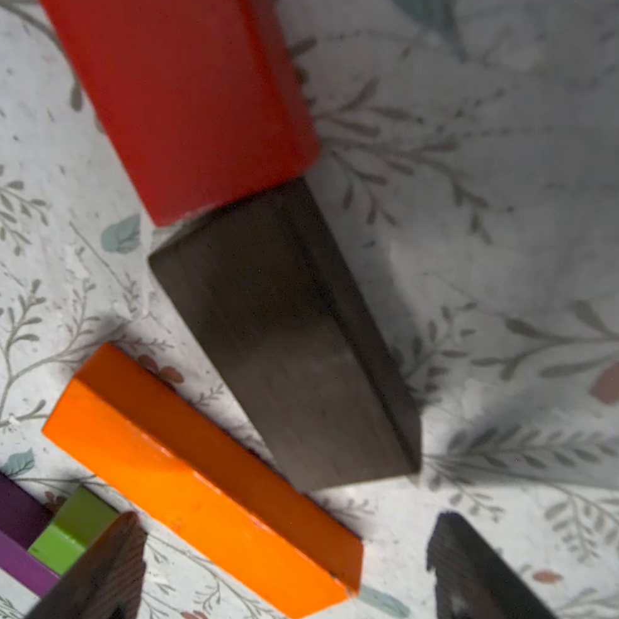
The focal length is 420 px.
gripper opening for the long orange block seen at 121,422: 3 cm.
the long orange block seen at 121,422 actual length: 9 cm.
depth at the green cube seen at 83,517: 14 cm.
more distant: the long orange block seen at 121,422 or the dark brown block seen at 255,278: The long orange block.
